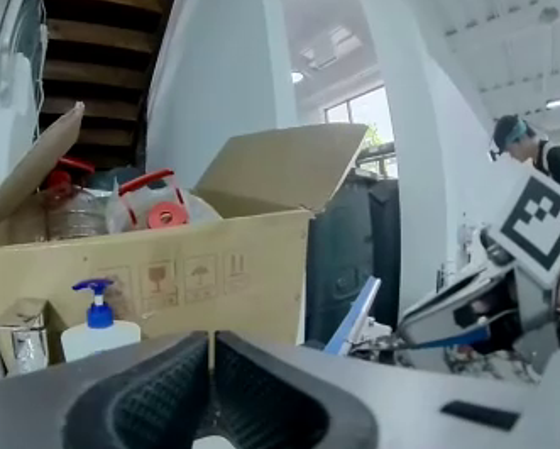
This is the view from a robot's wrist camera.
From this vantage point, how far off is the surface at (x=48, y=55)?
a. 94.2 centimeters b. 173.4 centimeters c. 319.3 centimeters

a.

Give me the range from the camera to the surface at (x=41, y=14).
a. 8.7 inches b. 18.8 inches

b.

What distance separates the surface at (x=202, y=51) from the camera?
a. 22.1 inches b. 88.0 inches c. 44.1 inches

c.

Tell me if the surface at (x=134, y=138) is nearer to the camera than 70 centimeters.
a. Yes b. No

b.

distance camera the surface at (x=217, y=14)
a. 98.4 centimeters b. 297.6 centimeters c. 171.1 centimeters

a.

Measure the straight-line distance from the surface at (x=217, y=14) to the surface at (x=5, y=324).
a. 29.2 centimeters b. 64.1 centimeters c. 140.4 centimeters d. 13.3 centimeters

c.

